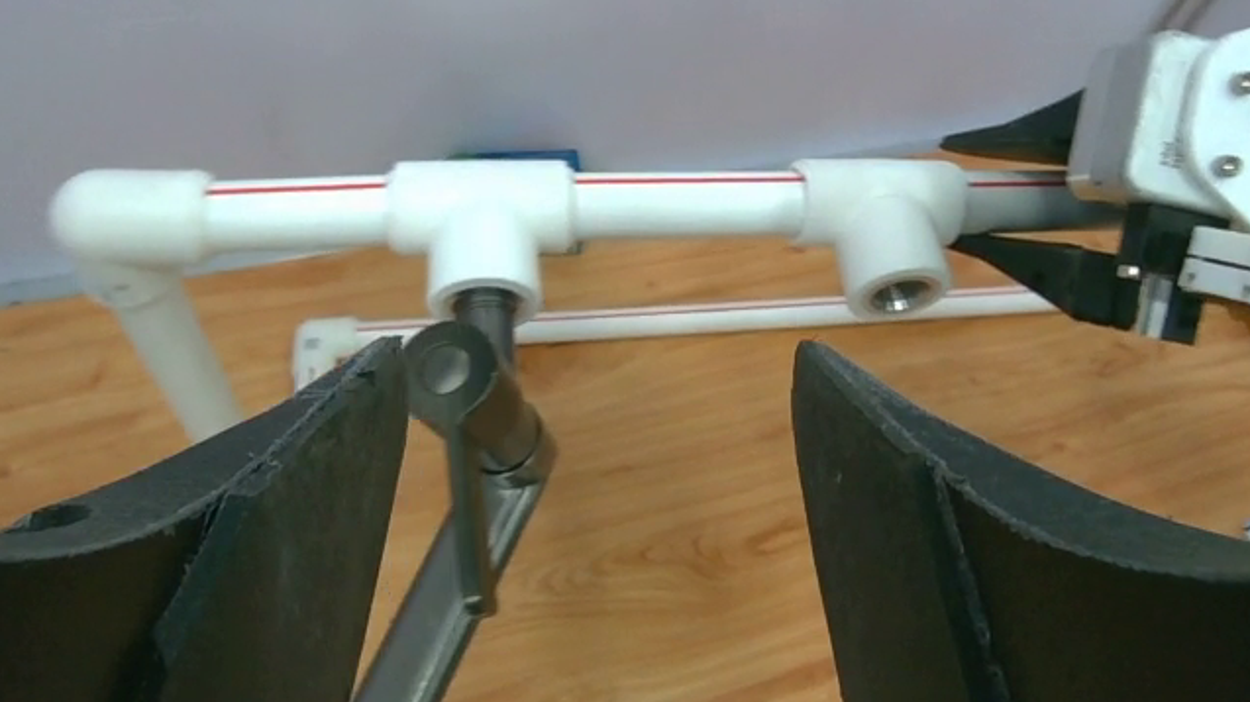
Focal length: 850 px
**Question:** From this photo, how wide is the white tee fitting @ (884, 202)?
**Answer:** 2.4 in

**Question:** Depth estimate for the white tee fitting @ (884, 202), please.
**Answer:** 12.2 in

